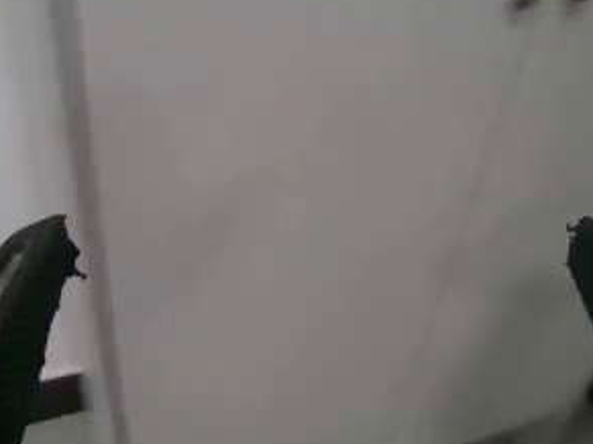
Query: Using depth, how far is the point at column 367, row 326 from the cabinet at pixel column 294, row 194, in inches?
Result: Approximately 4.4 in
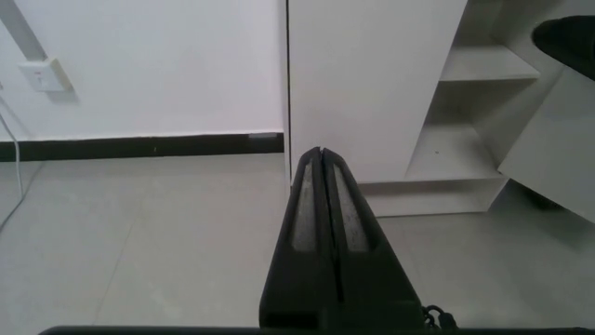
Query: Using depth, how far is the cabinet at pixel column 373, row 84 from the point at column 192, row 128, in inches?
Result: Approximately 17.2 in
